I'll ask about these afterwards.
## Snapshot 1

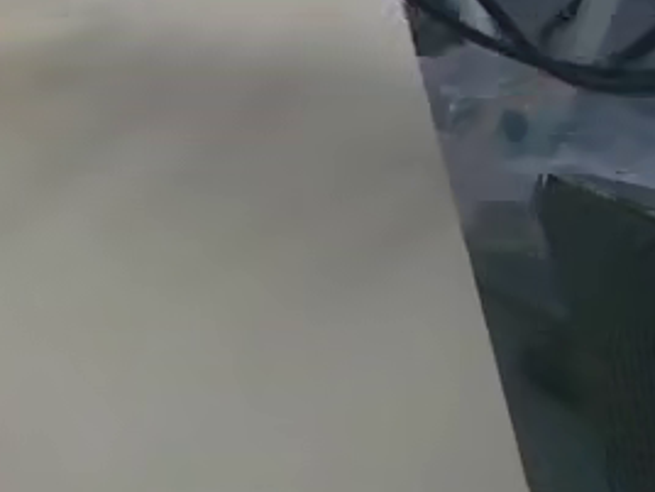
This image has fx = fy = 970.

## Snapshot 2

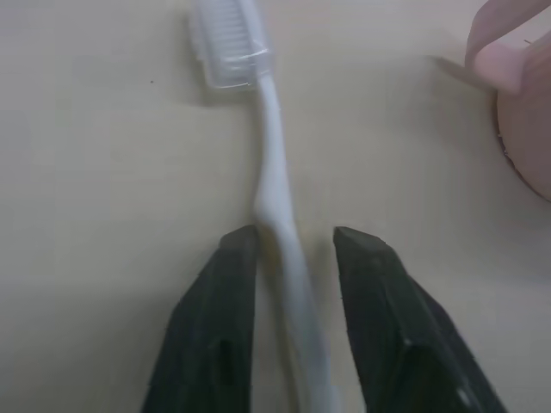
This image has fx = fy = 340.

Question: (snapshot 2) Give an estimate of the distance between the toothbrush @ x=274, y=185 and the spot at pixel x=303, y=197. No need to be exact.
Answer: 1 cm

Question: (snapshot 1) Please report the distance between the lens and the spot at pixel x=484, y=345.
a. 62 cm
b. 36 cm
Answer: b.

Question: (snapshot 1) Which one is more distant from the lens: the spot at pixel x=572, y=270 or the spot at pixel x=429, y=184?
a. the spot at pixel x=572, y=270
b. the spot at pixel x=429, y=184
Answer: b.

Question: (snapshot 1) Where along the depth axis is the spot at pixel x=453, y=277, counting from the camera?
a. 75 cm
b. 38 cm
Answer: b.

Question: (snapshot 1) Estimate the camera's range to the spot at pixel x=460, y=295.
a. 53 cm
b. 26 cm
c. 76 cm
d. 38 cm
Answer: d.

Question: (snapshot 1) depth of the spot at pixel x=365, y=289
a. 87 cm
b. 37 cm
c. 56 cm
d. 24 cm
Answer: b.

